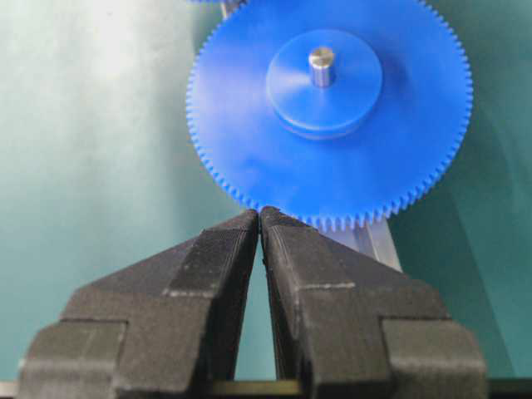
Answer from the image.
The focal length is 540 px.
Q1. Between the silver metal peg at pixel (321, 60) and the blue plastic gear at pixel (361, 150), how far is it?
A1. Approximately 4.9 cm.

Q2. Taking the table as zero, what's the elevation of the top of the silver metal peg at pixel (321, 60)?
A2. It reaches 7.9 cm.

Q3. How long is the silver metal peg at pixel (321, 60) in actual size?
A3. Maybe 2.0 cm.

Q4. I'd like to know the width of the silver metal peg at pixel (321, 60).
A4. Looks like 1.1 cm.

